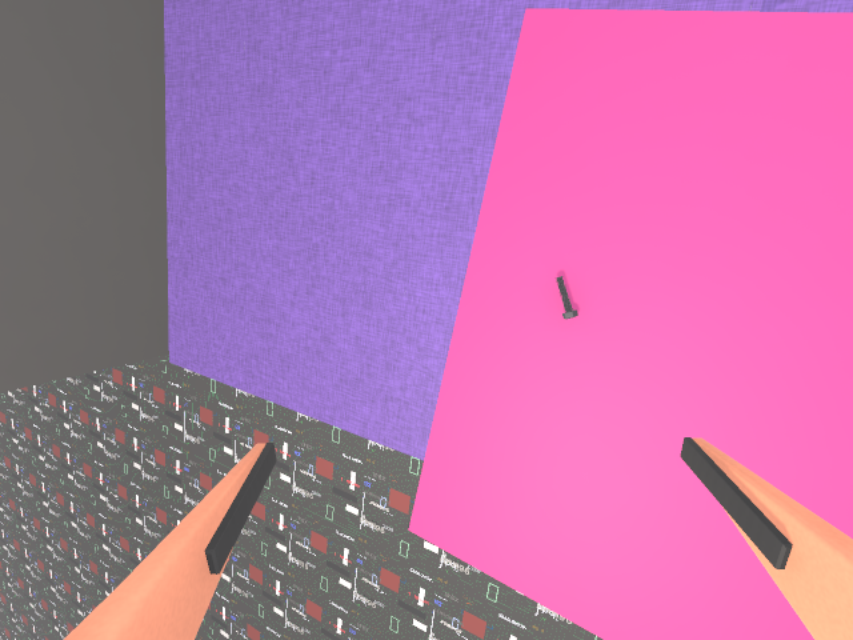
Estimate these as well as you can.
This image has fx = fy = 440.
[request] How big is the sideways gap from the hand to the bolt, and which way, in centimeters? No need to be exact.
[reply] 9 centimeters to the right
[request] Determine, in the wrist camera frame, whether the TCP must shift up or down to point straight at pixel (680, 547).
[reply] down
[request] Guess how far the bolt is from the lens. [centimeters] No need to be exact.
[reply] 32 centimeters
